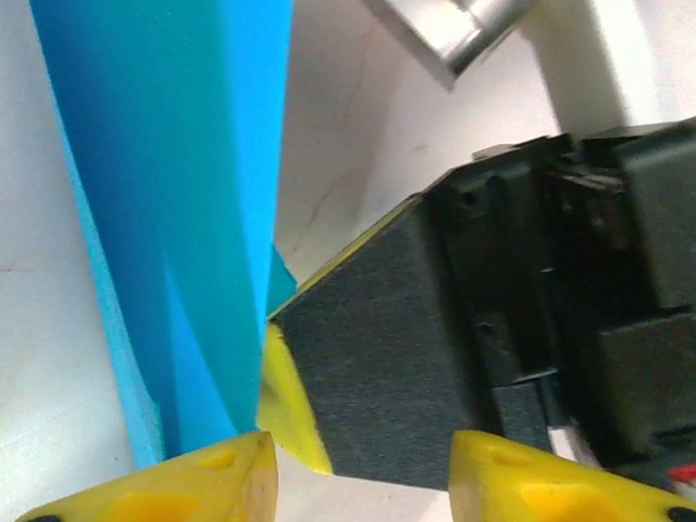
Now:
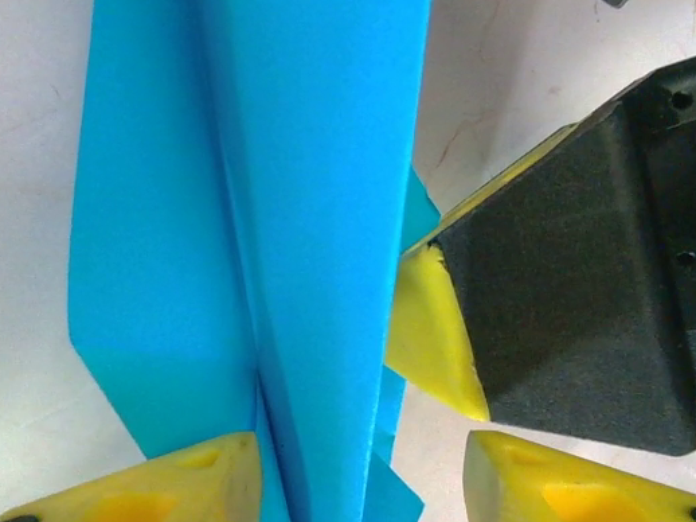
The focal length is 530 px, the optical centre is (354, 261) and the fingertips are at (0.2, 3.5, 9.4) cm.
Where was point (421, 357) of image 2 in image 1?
[273, 420]
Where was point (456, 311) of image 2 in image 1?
[296, 381]
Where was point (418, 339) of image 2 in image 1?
[270, 406]
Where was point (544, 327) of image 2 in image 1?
[371, 393]
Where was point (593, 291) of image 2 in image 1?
[408, 360]
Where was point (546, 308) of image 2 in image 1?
[371, 377]
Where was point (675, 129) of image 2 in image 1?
[466, 223]
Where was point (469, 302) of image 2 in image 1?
[307, 373]
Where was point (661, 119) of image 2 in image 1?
[455, 214]
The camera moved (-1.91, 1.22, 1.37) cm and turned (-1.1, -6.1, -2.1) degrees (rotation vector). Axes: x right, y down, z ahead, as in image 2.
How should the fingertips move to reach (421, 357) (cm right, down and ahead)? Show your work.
Match in image 1: (273, 420)
Lens distortion: small
Corrected for the turn = (273, 420) rotated by (1.1, 6.1, 2.1) degrees = (325, 405)
Parallax in x = 325 - 421 = -96 px
Pixels from centre = 325 - 354 = -29 px
Depth = (focal length * move right - pixels from centre * move ahead) / parallax = (530 * (-1.91) - (-29) * 1.37) / (-96) = (-1012.3 - (-39.73)) / (-96) = -972.57 / (-96) = 10.1 cm
Right of the camera = (x - centre x) * depth / focal length = (421 - 354) * 10.1 / 530 = 1.3 cm
Down from the camera = (y - centre y) * depth / focal length = (357 - 261) * 10.1 / 530 = 1.8 cm
Offset = (right, down, depth) - fingertips = (1.3, 1.8, 10.1) - (0.2, 3.5, 9.4) = (1.1, -1.7, 0.7) cm
Would the fingertips close on that exact spot? maybe
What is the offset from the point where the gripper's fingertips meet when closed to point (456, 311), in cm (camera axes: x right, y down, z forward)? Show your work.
Match in image 1: (296, 381)
Lens distortion: small
Corrected for the turn = (296, 381) rotated by (1.1, 6.1, 2.1) degrees = (349, 368)
Parallax in x = 349 - 456 = -107 px
Pixels from centre = 349 - 354 = -5 px
Depth = (focal length * move right - pixels from centre * move ahead) / parallax = (530 * (-1.91) - (-5) * 1.37) / (-107) = (-1012.3 - (-6.85)) / (-107) = -1005.45 / (-107) = 9.4 cm
Right of the camera = (x - centre x) * depth / focal length = (456 - 354) * 9.4 / 530 = 1.8 cm
Down from the camera = (y - centre y) * depth / focal length = (311 - 261) * 9.4 / 530 = 0.9 cm
Offset = (right, down, depth) - fingertips = (1.8, 0.9, 9.4) - (0.2, 3.5, 9.4) = (1.6, -2.6, 0.0) cm
Would the fingertips close on that exact spot? no
